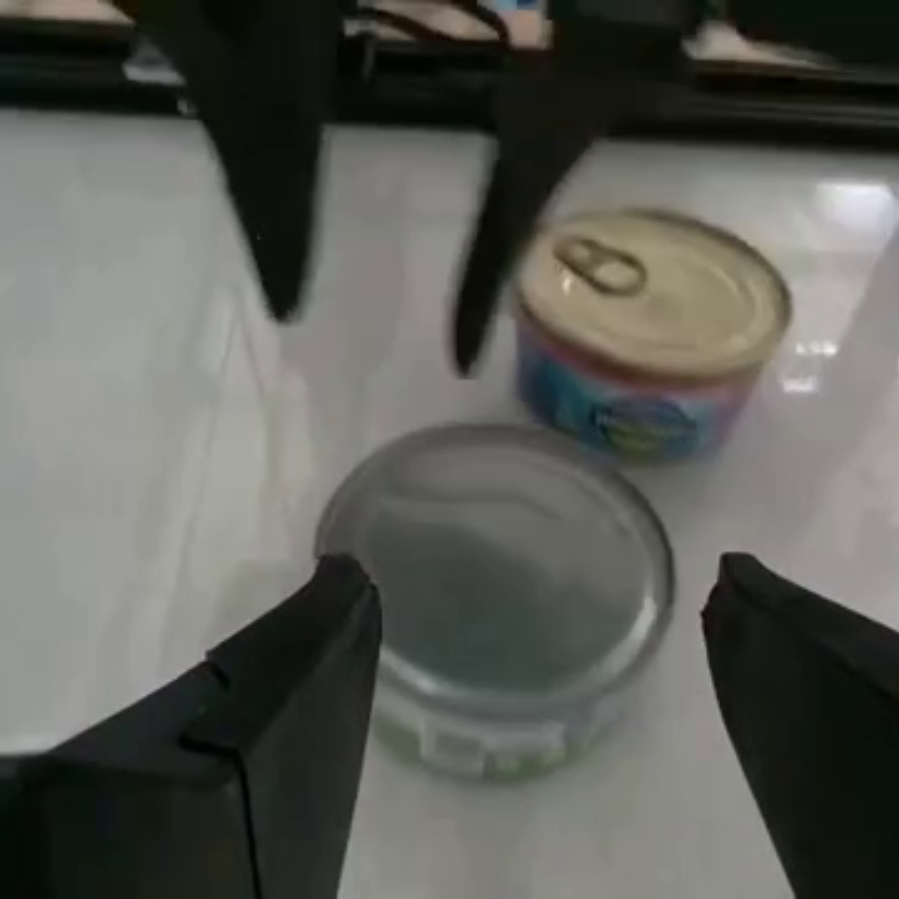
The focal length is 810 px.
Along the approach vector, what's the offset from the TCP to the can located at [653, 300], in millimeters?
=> ~149 mm
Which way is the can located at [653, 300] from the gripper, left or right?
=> Right
